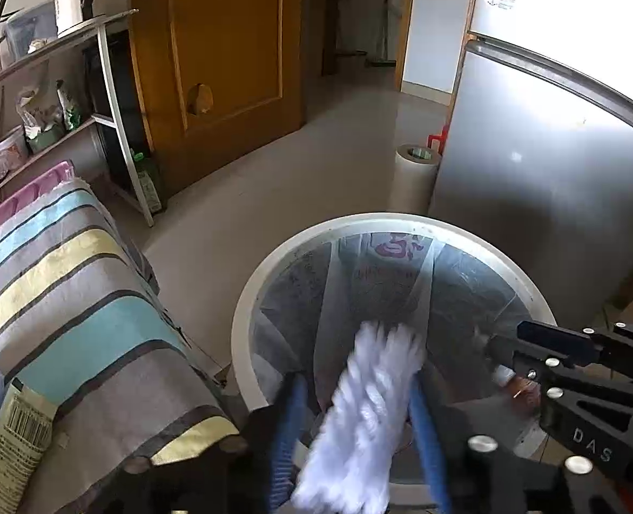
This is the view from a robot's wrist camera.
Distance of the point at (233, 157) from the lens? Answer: 52.4 inches.
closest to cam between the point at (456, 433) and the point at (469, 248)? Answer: The point at (456, 433).
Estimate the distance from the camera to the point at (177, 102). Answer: 39.8 inches.
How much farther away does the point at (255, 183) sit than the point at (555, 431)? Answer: 44.5 inches.
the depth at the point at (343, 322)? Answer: 13.1 inches.
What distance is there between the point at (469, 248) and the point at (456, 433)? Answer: 9.1 inches.
